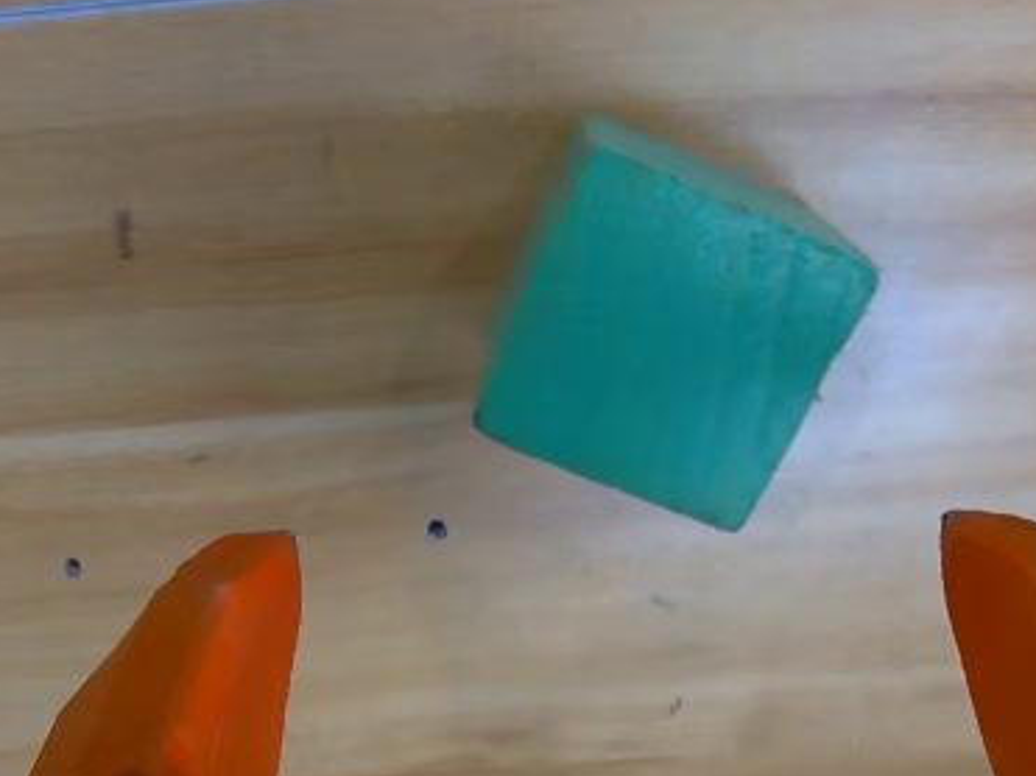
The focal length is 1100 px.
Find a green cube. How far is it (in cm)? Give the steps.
Position in the image: (679, 311)
Opposite edges: (518, 266), (813, 392)
Span in the image = sqrt((813 - 518)^2 + (392 - 266)^2) = 321 px
Physical span: about 4.1 cm
Depth = focal length * physical span / span in the image = 1100 * 4.1 / 321 = 14.0 cm
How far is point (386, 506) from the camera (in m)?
0.194
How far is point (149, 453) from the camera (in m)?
0.189
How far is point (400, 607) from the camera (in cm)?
20.3
